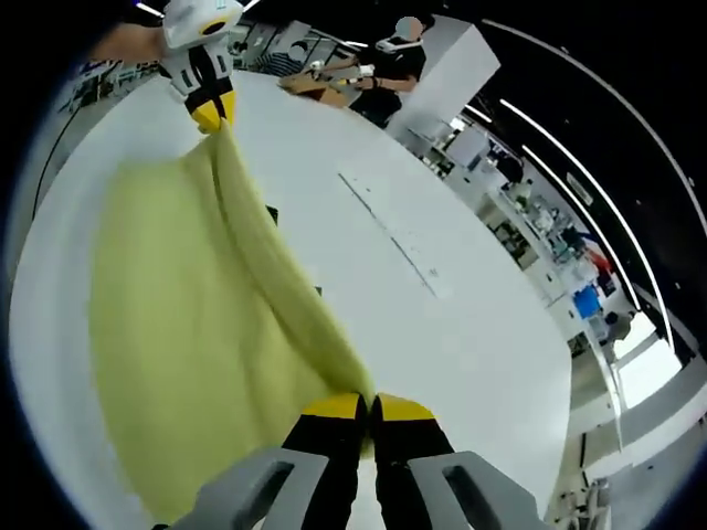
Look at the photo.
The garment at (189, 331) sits 12.2 cm from the camera.
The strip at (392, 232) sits 36.9 cm from the camera.
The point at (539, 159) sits 430.1 cm from the camera.
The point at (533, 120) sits 285.0 cm from the camera.
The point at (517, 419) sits 25.6 cm from the camera.
